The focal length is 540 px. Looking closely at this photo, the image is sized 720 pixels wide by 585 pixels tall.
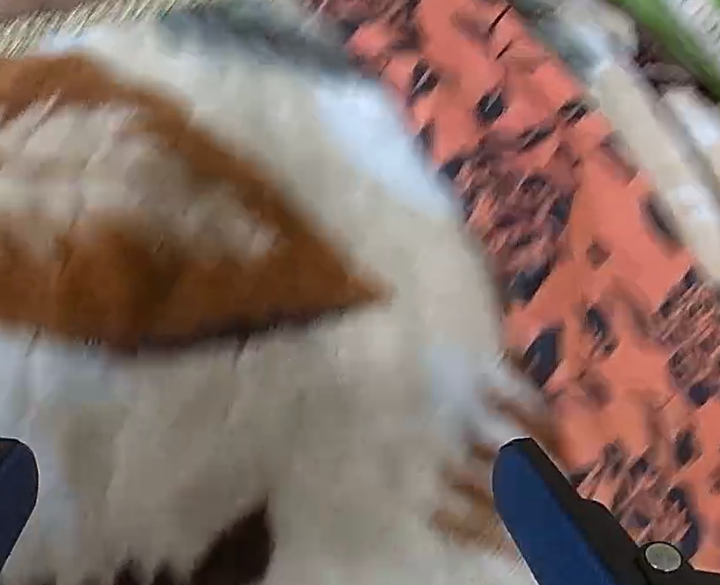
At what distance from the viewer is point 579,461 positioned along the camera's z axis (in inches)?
6.88

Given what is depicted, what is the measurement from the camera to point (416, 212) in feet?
0.646

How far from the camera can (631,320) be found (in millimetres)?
213

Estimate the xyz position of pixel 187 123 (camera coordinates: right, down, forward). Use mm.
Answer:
(-59, -60, 174)

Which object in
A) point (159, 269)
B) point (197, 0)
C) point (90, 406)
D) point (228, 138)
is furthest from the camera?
point (197, 0)

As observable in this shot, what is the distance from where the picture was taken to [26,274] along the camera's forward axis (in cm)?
13.4

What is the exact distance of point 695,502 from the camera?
0.598ft

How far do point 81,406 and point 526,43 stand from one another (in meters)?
0.283

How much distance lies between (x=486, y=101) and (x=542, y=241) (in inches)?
2.89

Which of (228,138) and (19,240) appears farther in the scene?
(228,138)

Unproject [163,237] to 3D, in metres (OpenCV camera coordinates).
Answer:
(-0.059, -0.017, 0.154)

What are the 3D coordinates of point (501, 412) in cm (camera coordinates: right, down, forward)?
(4.8, 4.0, 17.4)

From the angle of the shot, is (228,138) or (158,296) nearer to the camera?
(158,296)

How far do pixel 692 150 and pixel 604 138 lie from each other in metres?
0.091

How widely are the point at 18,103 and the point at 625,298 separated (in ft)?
0.830

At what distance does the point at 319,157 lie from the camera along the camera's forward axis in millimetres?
191

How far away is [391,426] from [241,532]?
53 millimetres

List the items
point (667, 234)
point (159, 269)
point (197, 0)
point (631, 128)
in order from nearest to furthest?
point (159, 269) → point (197, 0) → point (667, 234) → point (631, 128)

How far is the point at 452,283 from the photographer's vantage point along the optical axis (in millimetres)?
189

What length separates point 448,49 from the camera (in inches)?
9.60

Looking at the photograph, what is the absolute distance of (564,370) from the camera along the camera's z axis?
0.187 metres

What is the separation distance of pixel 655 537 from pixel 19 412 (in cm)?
22.2

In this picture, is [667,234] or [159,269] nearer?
[159,269]
